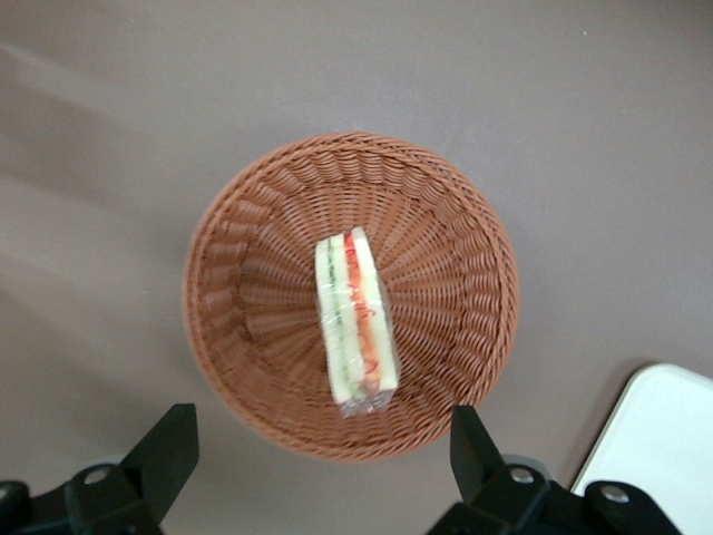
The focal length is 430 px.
The sandwich is how far from the camera? Reply in plain English.
The distance from the camera to the sandwich is 33.0 cm.
Length of the sandwich? Reply in plain English.
Along its longest axis, the sandwich measures 15.4 cm.
Give me the width of the sandwich, please. Reply in plain English.
In reality, the sandwich is 5.3 cm wide.
Tell me the distance from the camera to the cream tray. Reply in plain English.
The camera sees the cream tray at a depth of 44.7 cm.
